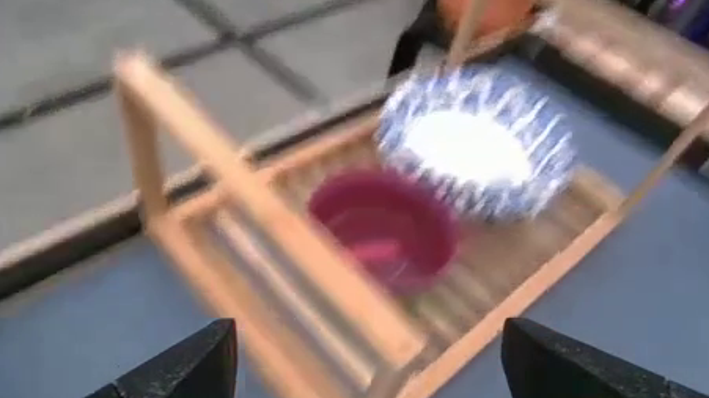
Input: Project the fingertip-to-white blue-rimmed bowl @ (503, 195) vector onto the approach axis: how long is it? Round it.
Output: Around 34 cm forward.
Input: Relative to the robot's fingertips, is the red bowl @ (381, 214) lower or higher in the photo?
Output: In the photo, the red bowl @ (381, 214) appears higher than the robot's fingertips.
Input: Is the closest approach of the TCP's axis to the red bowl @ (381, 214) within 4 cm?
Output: no
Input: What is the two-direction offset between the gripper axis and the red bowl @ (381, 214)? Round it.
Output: It's 4 cm right and 7 cm down in the gripper's frame.
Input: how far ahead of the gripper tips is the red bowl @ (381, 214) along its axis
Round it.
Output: It's 35 cm.
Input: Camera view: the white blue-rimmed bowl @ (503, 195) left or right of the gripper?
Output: Should be right.
